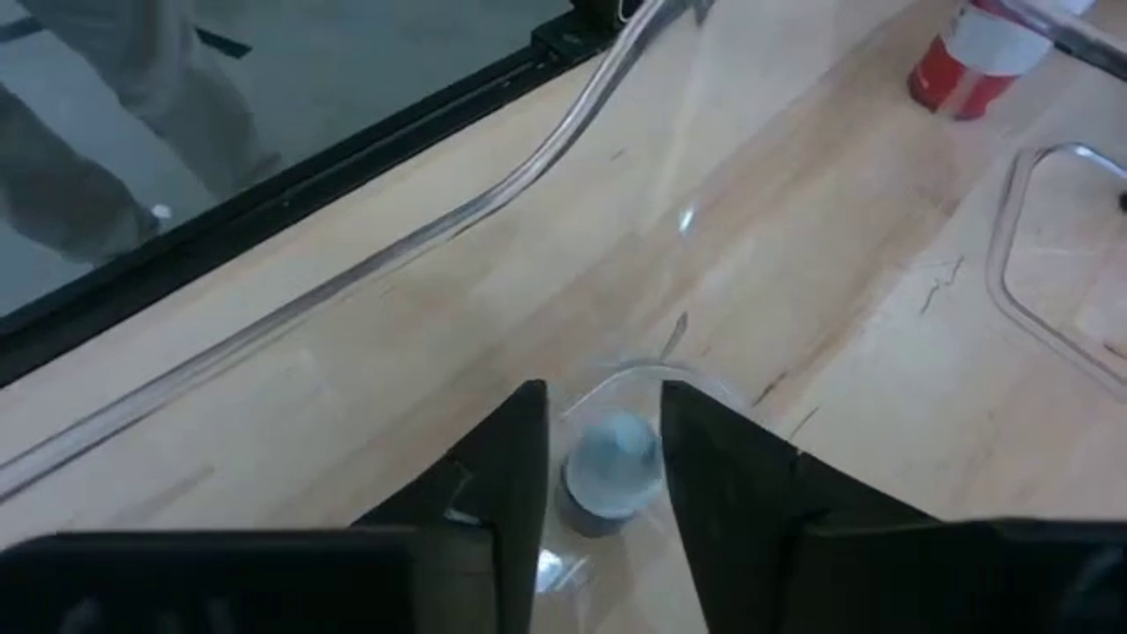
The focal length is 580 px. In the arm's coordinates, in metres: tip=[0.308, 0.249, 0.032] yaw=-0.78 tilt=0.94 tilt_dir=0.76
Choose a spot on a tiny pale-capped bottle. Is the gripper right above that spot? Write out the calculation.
Tiny pale-capped bottle: pixel (613, 467)
Where the gripper would land: (605, 448)
Error right in the picture: about 0.001 m
Error up in the picture: about -0.004 m
Picture right, in the arm's axes = (cos(yaw), sin(yaw)) = (cos(-0.78), sin(-0.78)) = (0.711, -0.703)
Picture up, in the arm's axes = (-sin(yaw), cos(yaw)) = (0.703, 0.711)
Move = error right * picture right + error up * picture up = 0.001 * (0.711, -0.703) + (-0.004) * (0.703, 0.711) = (-0.002, -0.004) m
New position = tip + move = (0.308, 0.249) + (-0.002, -0.004) = (0.306, 0.245) m
Length of the move = sqrt((-0.002)^2 + (-0.004)^2) = 0.004 m
Lined up (within 0.02 m)? 0.004 < 0.02, so yes
